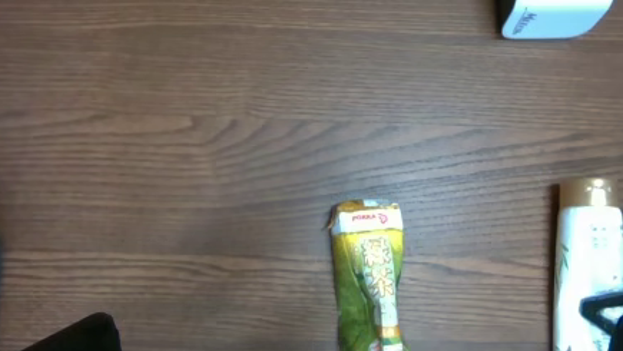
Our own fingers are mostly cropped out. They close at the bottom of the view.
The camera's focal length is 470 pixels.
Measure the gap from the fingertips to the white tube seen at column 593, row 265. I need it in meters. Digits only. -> 0.354
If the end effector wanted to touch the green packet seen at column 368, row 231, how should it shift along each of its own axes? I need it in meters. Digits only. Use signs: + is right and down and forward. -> [0.010, 0.130, 0.243]
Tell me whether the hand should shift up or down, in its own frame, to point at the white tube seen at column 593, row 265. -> down
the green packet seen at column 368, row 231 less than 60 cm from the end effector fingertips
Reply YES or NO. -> YES
